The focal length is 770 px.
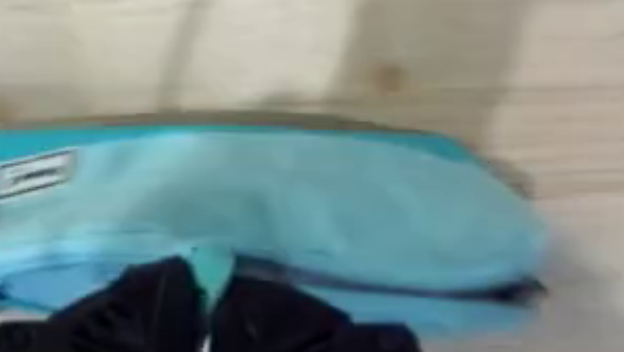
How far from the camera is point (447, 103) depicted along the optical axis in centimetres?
31.4

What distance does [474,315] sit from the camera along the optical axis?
27.0cm

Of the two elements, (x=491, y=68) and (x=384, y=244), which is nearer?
(x=384, y=244)

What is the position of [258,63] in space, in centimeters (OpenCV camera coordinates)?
(-2.2, -4.5, 31.5)

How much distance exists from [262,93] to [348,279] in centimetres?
9.6

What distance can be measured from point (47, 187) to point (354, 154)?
0.379 feet

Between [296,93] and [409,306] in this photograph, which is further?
[296,93]

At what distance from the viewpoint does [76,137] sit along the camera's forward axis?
1.004 ft

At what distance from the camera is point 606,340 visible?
12.98 inches

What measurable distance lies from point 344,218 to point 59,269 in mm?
101

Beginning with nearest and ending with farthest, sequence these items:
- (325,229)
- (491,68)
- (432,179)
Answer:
(325,229) → (432,179) → (491,68)

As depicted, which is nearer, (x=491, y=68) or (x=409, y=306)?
(x=409, y=306)

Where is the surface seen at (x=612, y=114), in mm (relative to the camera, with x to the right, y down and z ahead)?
(112, -23, 313)

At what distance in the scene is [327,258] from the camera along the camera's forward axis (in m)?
0.256

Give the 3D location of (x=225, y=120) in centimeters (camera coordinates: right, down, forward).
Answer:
(-3.6, -2.3, 32.0)

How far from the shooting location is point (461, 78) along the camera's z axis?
0.312 meters

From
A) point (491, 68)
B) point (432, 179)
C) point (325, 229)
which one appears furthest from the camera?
point (491, 68)

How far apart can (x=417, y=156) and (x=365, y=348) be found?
6.29 inches

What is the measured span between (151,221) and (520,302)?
13.2 cm

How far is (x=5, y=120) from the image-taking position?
0.325 metres

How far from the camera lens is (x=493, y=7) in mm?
307

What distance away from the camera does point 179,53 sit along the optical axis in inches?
12.43

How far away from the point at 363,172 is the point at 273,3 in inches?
3.24
